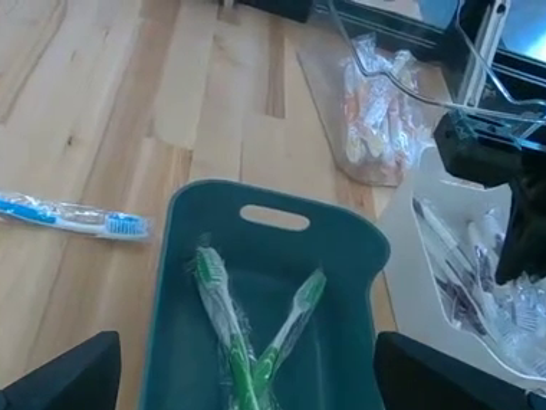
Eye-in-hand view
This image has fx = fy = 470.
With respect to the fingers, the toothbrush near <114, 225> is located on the left.
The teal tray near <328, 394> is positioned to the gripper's right.
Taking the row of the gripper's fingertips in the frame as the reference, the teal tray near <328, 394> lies below it.
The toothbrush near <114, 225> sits 33.3 centimeters from the camera.
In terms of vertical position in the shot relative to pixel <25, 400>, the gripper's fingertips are further up.
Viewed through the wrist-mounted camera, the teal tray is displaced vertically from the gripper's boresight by 13.2 centimeters down.
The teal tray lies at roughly 30.9 centimeters from the camera.
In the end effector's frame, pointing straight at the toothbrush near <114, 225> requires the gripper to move down.
